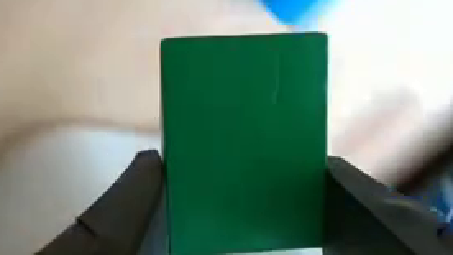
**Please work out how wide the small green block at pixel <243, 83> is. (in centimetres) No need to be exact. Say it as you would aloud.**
three centimetres

